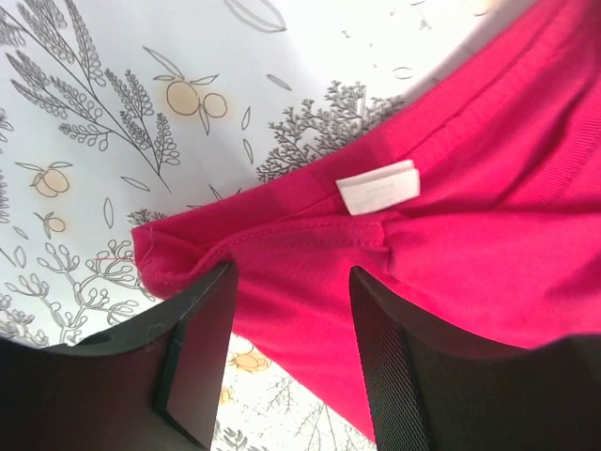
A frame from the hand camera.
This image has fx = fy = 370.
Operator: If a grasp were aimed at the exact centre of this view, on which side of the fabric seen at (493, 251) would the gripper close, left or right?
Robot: left
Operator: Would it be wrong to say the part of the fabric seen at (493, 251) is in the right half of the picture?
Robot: no
